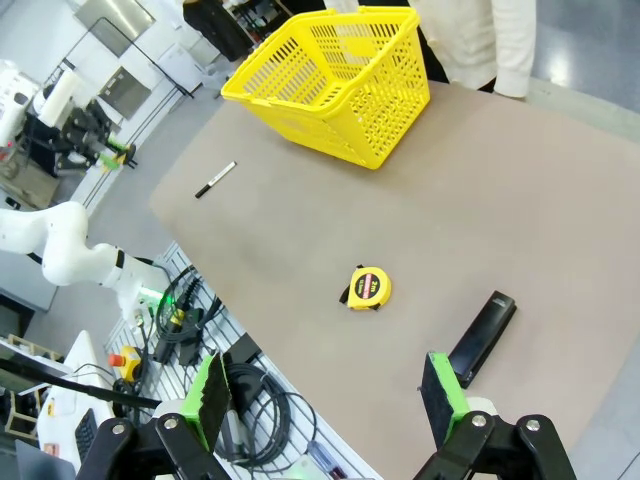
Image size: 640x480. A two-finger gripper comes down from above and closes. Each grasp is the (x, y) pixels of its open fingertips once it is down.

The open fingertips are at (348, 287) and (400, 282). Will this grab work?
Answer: Yes

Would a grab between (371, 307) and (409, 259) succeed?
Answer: No

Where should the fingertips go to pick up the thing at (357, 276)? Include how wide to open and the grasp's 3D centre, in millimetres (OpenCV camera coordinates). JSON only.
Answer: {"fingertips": [[351, 315], [391, 270]], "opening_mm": 86, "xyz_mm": [74, 64, 513]}

